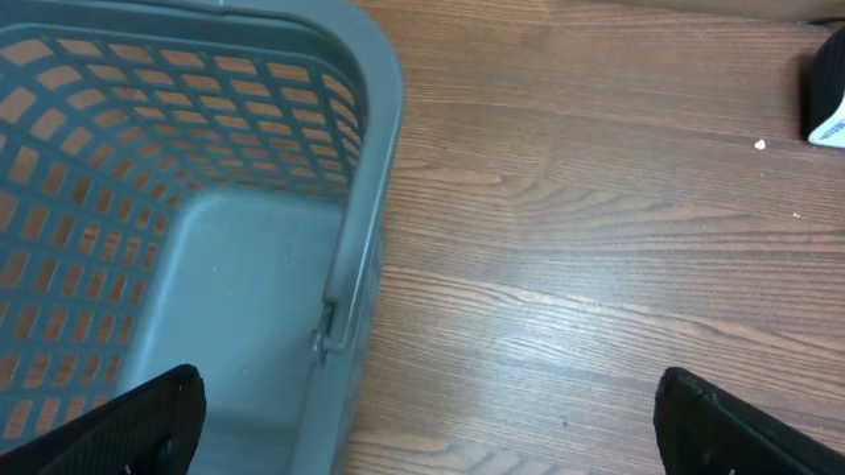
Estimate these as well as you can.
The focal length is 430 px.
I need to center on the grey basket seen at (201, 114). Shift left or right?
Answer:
left
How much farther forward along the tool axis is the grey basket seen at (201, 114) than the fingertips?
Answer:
approx. 25.9 cm
